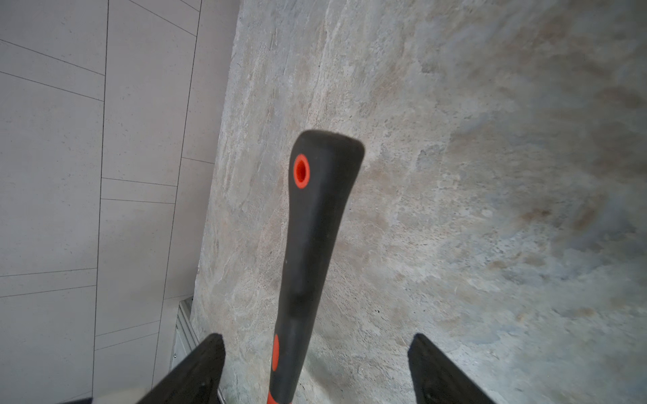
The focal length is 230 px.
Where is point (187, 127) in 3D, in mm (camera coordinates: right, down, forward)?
(-261, -169, 470)

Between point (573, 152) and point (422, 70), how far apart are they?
0.108 meters

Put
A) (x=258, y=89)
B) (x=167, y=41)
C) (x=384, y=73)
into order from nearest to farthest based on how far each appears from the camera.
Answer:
1. (x=384, y=73)
2. (x=258, y=89)
3. (x=167, y=41)

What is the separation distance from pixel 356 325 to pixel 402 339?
4.5 cm

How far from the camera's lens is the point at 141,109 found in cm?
41.5

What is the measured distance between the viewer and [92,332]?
1.653 feet

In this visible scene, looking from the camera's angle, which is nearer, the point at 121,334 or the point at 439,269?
the point at 439,269

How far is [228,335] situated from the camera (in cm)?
41.2

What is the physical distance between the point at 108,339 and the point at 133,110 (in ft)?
1.608

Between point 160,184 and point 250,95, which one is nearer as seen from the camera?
point 250,95

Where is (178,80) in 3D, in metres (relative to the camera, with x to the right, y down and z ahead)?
(-0.257, -0.239, 0.432)

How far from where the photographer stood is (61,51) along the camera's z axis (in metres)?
0.335

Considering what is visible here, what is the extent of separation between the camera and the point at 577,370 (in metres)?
0.122

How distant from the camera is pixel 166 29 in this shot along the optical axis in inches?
15.58

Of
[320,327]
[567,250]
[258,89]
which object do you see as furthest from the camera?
[258,89]

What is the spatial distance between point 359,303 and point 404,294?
0.157 feet

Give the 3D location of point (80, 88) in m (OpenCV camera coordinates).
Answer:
(-0.370, -0.188, 0.359)

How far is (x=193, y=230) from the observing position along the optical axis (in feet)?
1.836

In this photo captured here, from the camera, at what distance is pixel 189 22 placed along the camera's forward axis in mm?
410

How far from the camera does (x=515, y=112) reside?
0.460ft

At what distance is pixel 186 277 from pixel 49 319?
24.4 centimetres

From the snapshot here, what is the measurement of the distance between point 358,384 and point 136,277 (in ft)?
1.768

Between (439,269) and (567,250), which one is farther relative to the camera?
(439,269)
